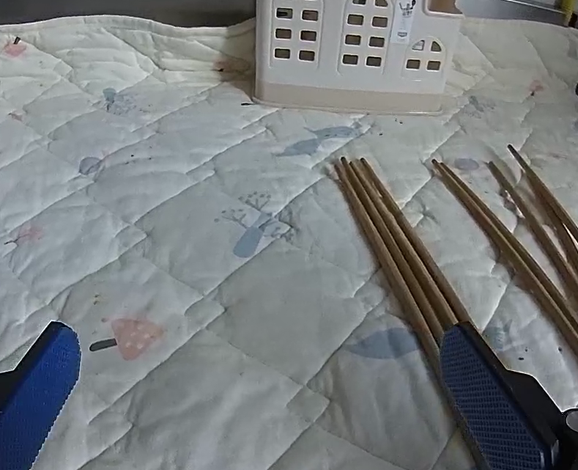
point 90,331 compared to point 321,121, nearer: Point 90,331.
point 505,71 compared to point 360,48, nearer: Point 360,48.
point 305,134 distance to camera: 376 mm.
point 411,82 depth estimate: 402 mm.
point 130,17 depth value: 398 mm.
